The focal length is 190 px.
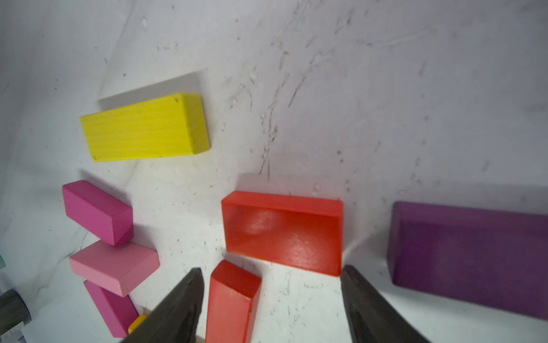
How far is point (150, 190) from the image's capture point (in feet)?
0.454

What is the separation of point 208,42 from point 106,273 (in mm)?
155

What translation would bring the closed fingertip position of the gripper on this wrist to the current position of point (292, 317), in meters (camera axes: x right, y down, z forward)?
(0.013, 0.035, 0.022)

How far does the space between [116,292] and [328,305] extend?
0.141m

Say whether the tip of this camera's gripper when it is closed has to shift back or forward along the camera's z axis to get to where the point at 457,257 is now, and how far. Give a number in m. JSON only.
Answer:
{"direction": "back", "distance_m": 0.029}

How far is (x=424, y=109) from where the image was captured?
0.071 meters

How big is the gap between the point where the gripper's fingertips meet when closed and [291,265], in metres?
0.012

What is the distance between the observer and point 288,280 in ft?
0.368

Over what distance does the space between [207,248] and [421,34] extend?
14.9 cm

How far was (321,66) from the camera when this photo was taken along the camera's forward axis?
0.263ft

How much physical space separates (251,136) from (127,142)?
76 mm

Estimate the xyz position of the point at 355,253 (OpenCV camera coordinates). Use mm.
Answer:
(42, 39, 94)

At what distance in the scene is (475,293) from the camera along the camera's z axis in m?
0.067

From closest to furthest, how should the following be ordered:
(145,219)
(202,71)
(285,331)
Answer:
(202,71) < (285,331) < (145,219)

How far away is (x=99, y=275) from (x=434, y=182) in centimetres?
20.6

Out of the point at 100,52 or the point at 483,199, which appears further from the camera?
the point at 100,52

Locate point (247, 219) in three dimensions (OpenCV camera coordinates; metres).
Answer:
(-0.011, 0.024, 0.097)

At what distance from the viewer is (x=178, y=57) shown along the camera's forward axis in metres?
0.104

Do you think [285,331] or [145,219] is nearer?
[285,331]

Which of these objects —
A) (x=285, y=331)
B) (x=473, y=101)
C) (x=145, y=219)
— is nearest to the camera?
(x=473, y=101)

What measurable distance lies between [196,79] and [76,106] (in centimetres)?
11.6

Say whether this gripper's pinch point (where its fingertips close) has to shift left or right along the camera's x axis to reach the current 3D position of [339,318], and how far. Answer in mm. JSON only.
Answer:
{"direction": "right", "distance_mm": 37}

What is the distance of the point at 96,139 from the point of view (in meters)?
0.124

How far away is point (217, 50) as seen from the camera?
95 mm

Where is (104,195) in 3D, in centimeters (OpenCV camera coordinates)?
(-13.4, 2.1, 15.4)

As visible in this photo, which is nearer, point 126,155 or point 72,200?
point 126,155

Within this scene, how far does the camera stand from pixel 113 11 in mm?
112
